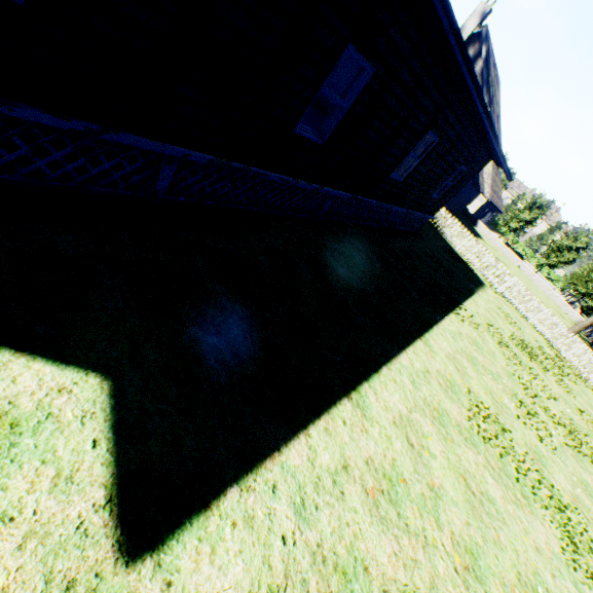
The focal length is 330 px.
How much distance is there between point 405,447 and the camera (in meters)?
5.24

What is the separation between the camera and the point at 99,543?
2422 mm

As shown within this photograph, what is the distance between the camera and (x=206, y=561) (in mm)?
2734

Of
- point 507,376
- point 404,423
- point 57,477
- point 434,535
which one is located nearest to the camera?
point 57,477

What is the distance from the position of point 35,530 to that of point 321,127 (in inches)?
622

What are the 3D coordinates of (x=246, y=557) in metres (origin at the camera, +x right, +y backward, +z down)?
(-0.45, -2.93, 2.30)

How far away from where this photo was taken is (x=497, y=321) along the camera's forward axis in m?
15.2

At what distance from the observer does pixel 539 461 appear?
25.8 ft

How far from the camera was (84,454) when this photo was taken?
107 inches

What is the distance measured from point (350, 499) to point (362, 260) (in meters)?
6.80

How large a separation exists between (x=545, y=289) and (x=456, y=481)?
4662 cm

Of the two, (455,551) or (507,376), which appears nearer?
(455,551)

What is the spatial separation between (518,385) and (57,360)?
12360 mm

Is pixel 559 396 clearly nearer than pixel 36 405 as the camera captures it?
No

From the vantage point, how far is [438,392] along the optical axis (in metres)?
7.12

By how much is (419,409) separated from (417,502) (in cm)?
188

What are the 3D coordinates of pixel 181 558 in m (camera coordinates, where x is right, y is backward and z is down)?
(-0.92, -2.65, 2.09)

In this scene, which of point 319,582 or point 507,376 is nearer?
point 319,582

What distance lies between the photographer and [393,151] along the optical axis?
351 inches

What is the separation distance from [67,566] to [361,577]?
274cm

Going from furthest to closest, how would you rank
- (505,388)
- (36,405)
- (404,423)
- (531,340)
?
(531,340), (505,388), (404,423), (36,405)

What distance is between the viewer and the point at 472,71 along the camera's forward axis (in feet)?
18.1

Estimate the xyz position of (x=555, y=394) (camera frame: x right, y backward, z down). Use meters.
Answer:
(10.03, -12.79, 3.76)
